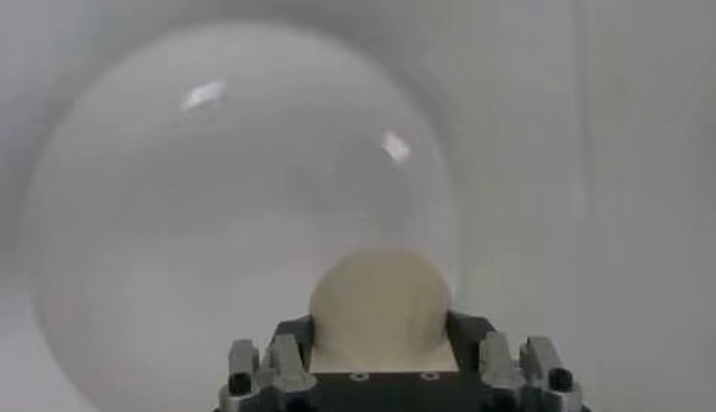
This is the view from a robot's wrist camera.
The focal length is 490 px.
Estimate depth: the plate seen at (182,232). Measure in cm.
The plate seen at (182,232) has a depth from the camera of 36.8 centimeters.
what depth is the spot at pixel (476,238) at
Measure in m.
The spot at pixel (476,238) is at a depth of 0.458 meters.
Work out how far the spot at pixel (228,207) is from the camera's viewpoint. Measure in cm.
The range from the camera to the spot at pixel (228,207) is 38.0 centimeters.
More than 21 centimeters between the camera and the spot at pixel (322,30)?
Yes
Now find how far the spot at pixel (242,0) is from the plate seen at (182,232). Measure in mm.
Between the plate seen at (182,232) and the spot at pixel (242,0), the distance is 186 millimeters.
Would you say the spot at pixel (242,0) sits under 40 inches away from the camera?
Yes
